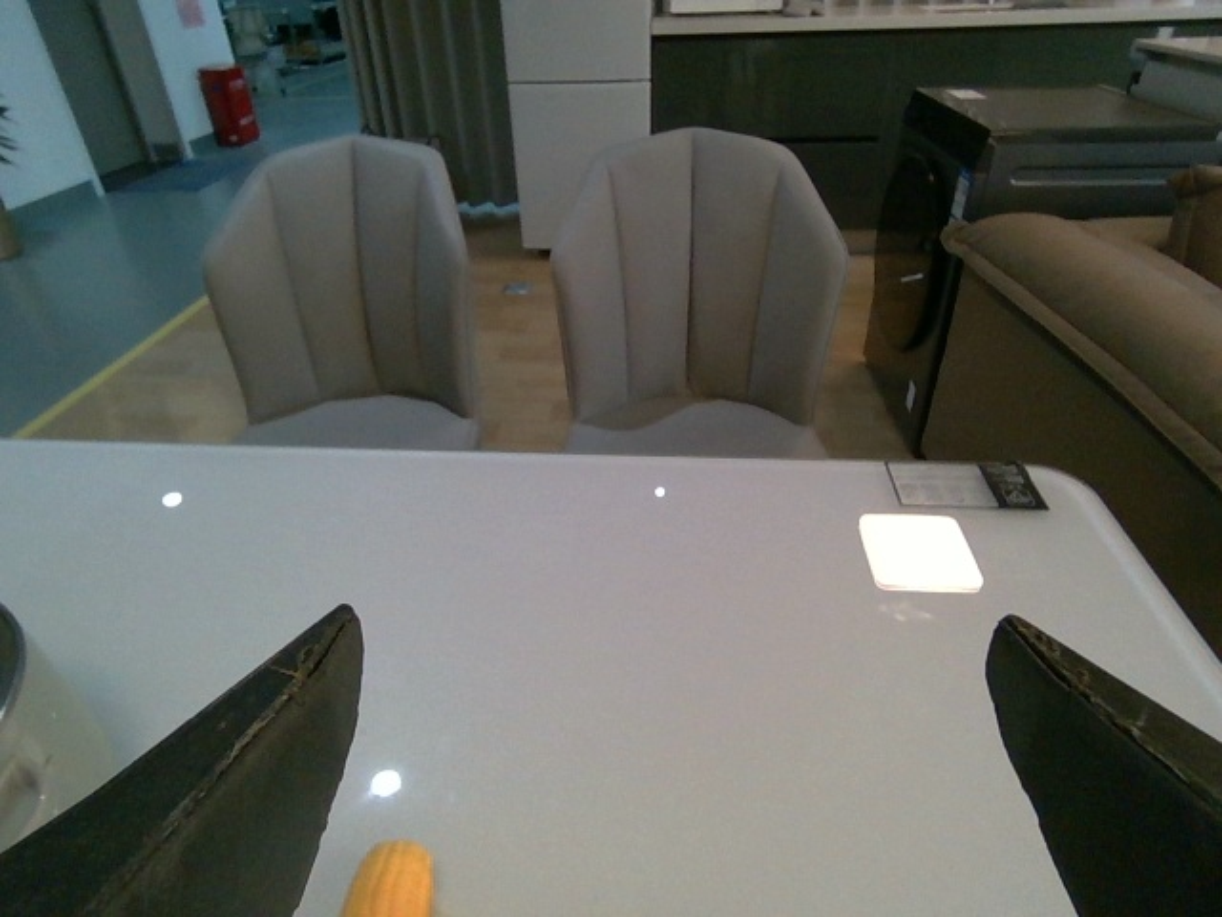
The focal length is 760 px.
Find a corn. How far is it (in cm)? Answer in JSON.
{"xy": [392, 887], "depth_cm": 37.3}
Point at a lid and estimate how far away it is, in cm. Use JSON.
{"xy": [10, 631], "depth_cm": 39.3}
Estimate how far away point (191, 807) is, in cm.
6.6
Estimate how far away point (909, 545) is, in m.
0.678
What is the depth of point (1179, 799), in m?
0.070
